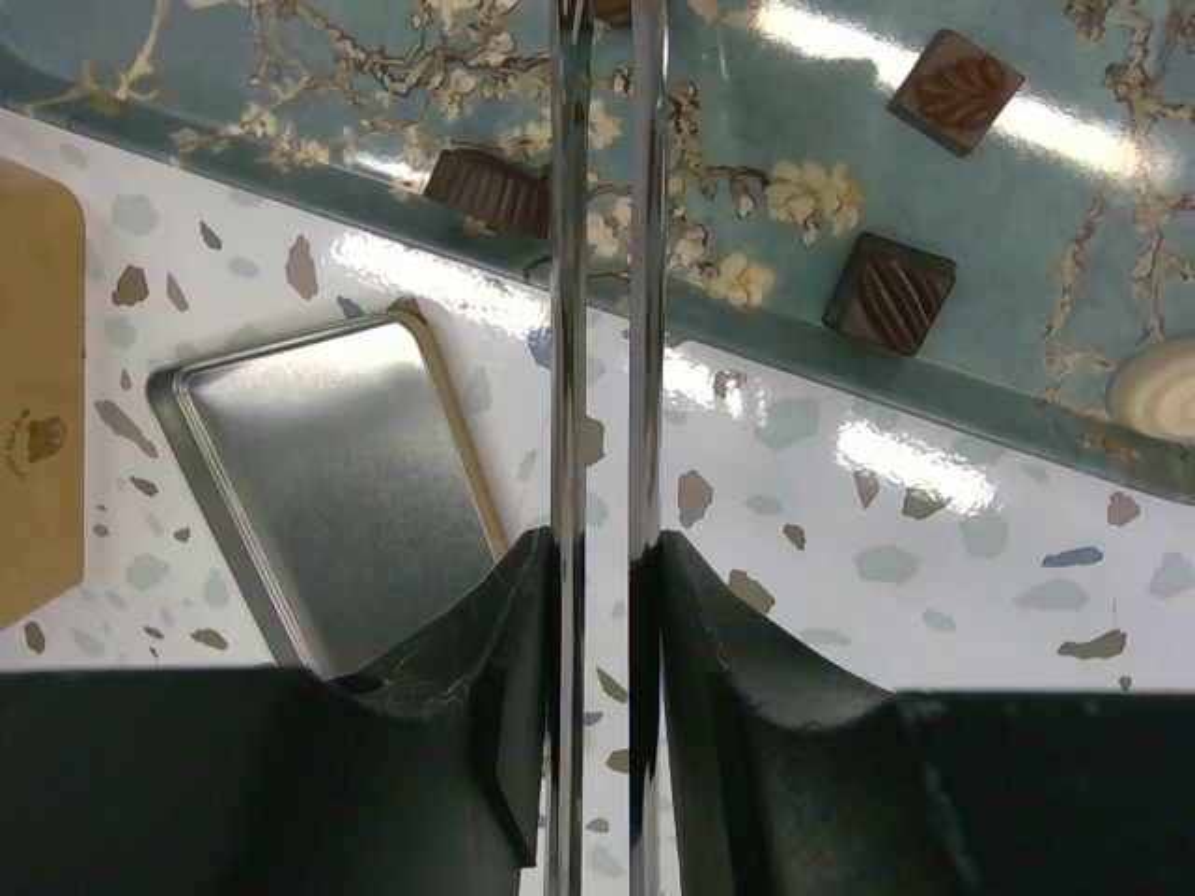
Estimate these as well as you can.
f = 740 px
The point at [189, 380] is 0.0 inches above the table.
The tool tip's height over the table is 3.7 inches.
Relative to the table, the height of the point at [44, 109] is 0.7 inches.
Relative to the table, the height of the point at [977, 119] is 0.9 inches.
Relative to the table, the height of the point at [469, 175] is 1.0 inches.
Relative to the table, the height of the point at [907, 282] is 0.8 inches.
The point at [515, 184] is 0.9 inches above the table.
